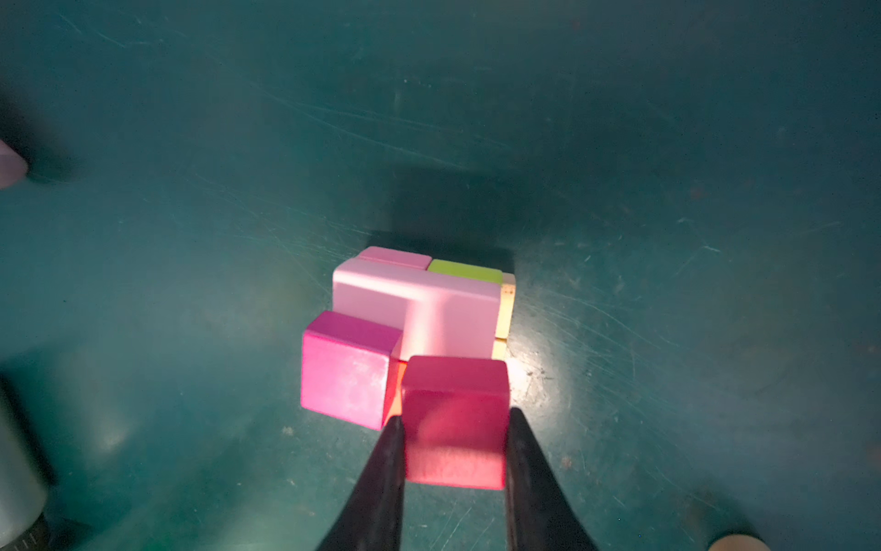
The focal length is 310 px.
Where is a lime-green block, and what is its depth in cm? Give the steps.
Pixel: (465, 272)
Opposite edges: (430, 264), (502, 277)
Span in the image = sqrt((502 - 430)^2 + (277 - 264)^2) = 73 px
True span: about 3.0 cm
Distance = focal length * true span / span in the image = 310 * 3.0 / 73 = 12.7 cm
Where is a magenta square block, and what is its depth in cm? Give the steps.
Pixel: (348, 368)
Opposite edges: (302, 359), (388, 378)
Span in the image = sqrt((388 - 302)^2 + (378 - 359)^2) = 88 px
True span: about 3.0 cm
Distance = focal length * true span / span in the image = 310 * 3.0 / 88 = 10.6 cm
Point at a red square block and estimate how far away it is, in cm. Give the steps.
Pixel: (455, 419)
Opposite edges: (401, 419), (508, 426)
Span in the image = sqrt((508 - 401)^2 + (426 - 419)^2) = 107 px
True span: about 2.8 cm
Distance = focal length * true span / span in the image = 310 * 2.8 / 107 = 8.1 cm
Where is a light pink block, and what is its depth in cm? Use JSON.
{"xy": [419, 306], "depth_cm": 10.7}
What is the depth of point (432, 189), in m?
0.142
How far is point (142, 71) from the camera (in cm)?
15.2
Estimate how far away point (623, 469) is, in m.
0.161
